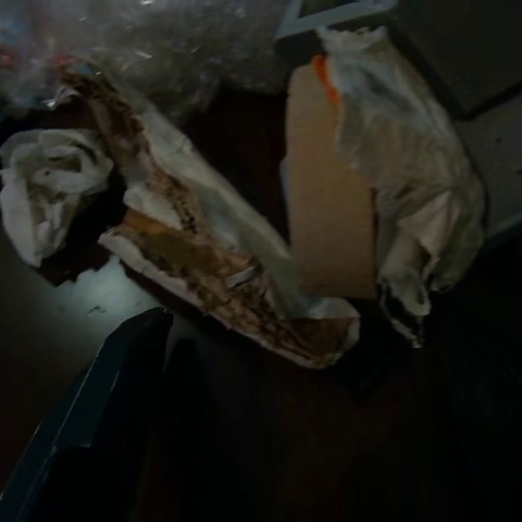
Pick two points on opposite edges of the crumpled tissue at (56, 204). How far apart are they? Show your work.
Actual span: about 3.8 cm
Edges: (56, 129), (56, 252)
Span in pixels = 252 - 129 = 123 px
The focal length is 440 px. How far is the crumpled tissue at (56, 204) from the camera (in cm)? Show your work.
Depth = focal length * actual span / span in pixels = 440 * 3.8 / 123 = 13.6 cm
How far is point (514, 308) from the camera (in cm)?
10.6
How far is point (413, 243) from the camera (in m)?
0.090
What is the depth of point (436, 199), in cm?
8.5
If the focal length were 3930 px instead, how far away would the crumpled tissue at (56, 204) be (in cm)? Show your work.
Depth = focal length * actual span / span in pixels = 3930 * 3.8 / 123 = 121.4 cm
